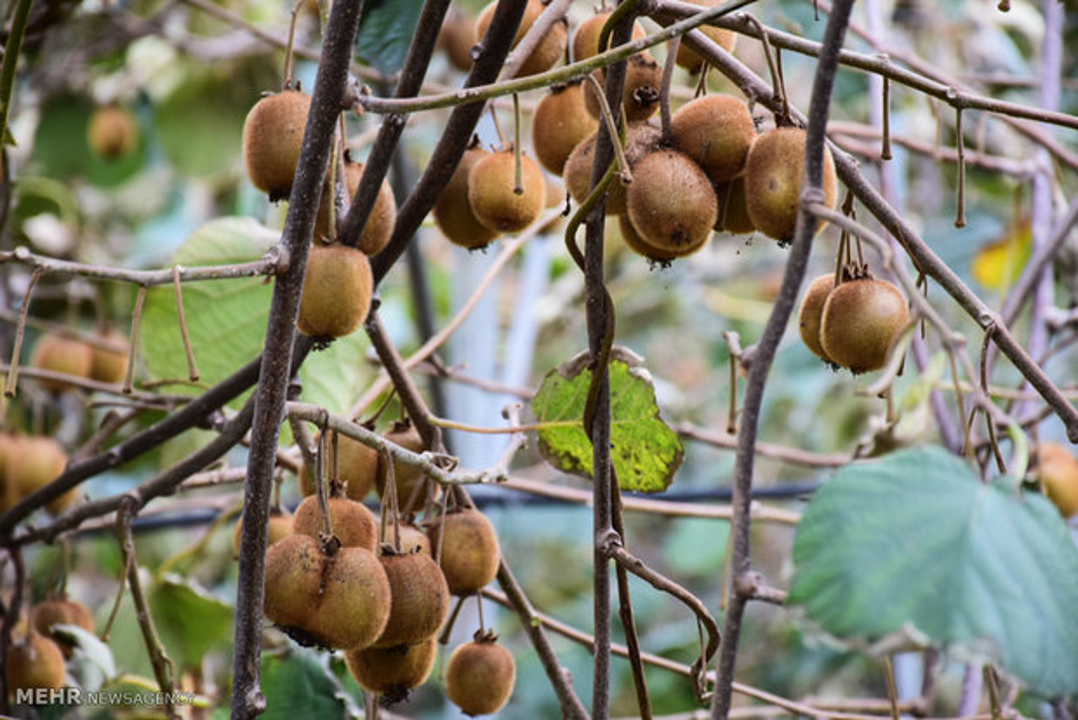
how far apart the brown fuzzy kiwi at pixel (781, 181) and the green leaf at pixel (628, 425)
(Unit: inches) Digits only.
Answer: 8.5
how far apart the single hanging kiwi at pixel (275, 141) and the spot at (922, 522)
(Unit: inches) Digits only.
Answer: 17.0
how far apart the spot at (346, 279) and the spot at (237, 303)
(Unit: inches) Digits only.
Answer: 14.7
